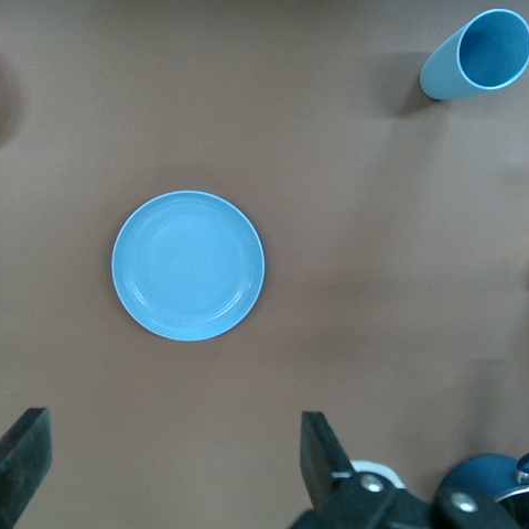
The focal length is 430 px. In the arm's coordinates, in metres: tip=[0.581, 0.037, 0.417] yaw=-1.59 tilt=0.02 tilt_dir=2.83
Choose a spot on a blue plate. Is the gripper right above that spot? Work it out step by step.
Blue plate: pixel (189, 252)
Spot straight below the gripper: (198, 268)
Gap right in the image ≈ -0.013 m
Gap up in the image ≈ 0.022 m
Image right, in the arm's axes = (cos(yaw), sin(yaw)) = (cos(-1.59), sin(-1.59)) = (-0.019, -1.000)
Image up, in the arm's axes = (-sin(yaw), cos(yaw)) = (1.000, -0.019)
Move = gap right × image right + gap up × image up = -0.013 × (-0.019, -1.000) + 0.022 × (1.000, -0.019) = (0.022, 0.013) m
Target = tip + move = (0.581, 0.037) + (0.022, 0.013) = (0.603, 0.050) m
Length of the move = √(0.022² + 0.013²) = 0.026 m
Lined up (within 0.02 m)? 0.026 ≥ 0.02, so no
